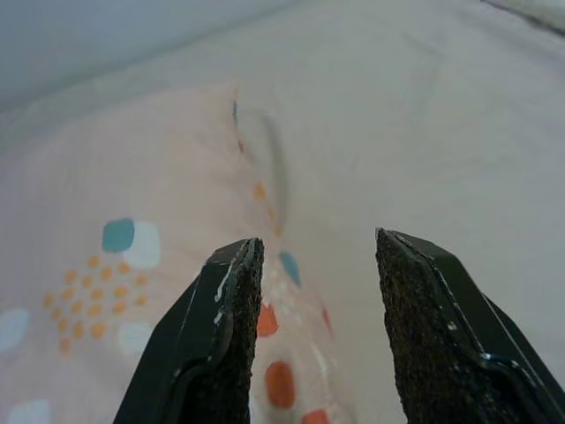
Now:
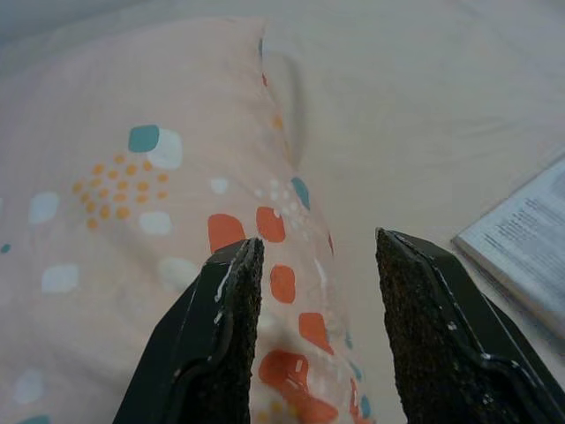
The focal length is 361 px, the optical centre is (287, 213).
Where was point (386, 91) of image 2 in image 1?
[365, 139]
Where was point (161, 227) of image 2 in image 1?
[142, 340]
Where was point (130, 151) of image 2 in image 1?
[104, 251]
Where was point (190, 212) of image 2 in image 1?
hidden
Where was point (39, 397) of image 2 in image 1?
out of view
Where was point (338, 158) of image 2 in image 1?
[326, 214]
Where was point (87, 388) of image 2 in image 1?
out of view
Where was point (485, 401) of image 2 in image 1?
on the gripper
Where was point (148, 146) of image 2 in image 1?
[124, 243]
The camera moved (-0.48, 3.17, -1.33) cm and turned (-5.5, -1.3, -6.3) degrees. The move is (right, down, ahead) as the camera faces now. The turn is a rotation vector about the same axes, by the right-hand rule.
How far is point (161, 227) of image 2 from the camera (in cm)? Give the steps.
Match in image 1: (142, 340)
Lens distortion: small
Without the rotation = (142, 340) rotated by (5.5, 1.3, 6.3) degrees = (144, 286)
Disparity in y = 286 - 227 = 59 px
Pixels from centre = 286 - 213 = 73 px
Depth = (focal length * move down - pixels from centre * move ahead) / disparity = (361 * 3.17 - 73 * (-1.33)) / 59 = (1144.37 - (-97.09)) / 59 = 1241.46 / 59 = 21.0 cm
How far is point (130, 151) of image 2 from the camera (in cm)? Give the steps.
Match in image 1: (104, 251)
Lens distortion: small
Without the rotation = (104, 251) rotated by (5.5, 1.3, 6.3) degrees = (114, 197)
Disparity in y = 197 - 151 = 46 px
Pixels from centre = 197 - 213 = -16 px
Depth = (focal length * move down - pixels from centre * move ahead) / disparity = (361 * 3.17 - (-16) * (-1.33)) / 46 = (1144.37 - 21.28) / 46 = 1123.09 / 46 = 24.4 cm
